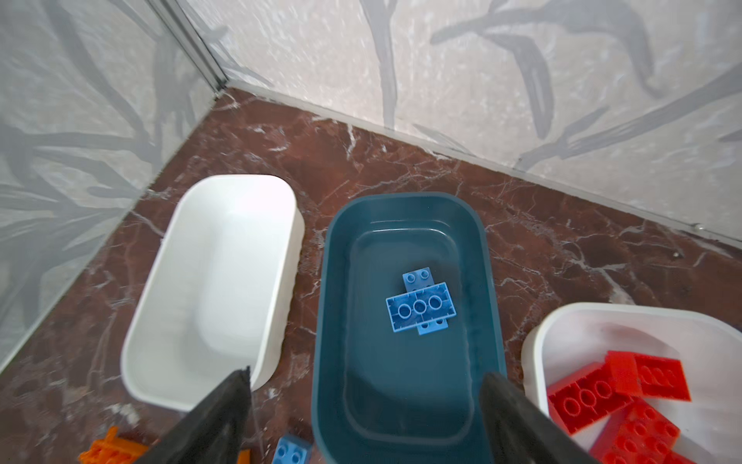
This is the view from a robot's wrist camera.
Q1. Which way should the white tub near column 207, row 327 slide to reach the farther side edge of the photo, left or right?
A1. Right

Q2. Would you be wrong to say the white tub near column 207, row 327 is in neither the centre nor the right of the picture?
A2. No

